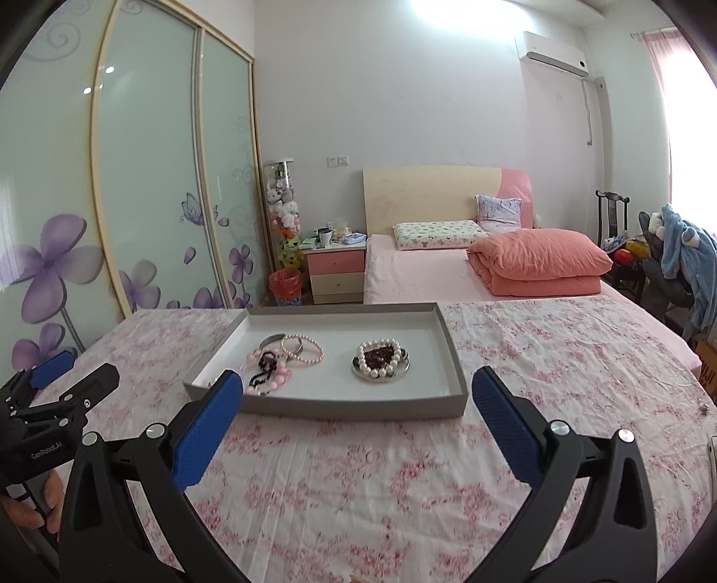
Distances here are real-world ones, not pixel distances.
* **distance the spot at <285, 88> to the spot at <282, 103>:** 0.15 m.
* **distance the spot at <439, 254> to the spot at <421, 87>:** 1.48 m.
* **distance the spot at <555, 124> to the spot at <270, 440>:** 3.07 m.
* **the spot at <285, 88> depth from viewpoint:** 1.88 m.
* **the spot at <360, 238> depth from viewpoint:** 2.16 m.
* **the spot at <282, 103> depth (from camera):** 1.94 m.
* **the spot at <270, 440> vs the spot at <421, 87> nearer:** The spot at <270, 440>.
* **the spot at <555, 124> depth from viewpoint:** 1.78 m.
